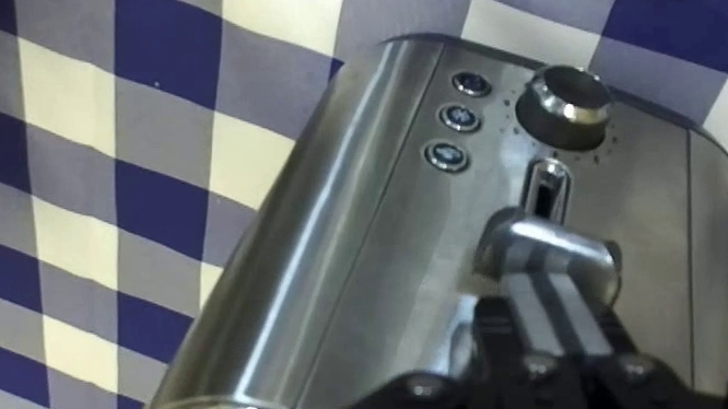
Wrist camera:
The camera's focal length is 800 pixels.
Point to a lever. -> column 562, row 234
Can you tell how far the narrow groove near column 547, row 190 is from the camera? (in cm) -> 21.6 cm
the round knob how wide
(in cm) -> 2.5 cm
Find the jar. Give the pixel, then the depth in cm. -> I'd need a view that shows the jar, and this one doesn't.
